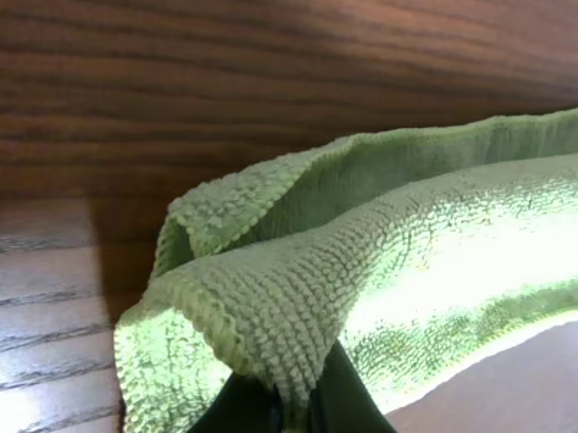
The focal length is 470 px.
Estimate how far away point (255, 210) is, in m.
0.121
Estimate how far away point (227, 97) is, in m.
0.117
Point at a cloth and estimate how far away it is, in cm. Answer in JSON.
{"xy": [414, 243], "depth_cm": 13.6}
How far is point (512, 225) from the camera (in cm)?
15.9
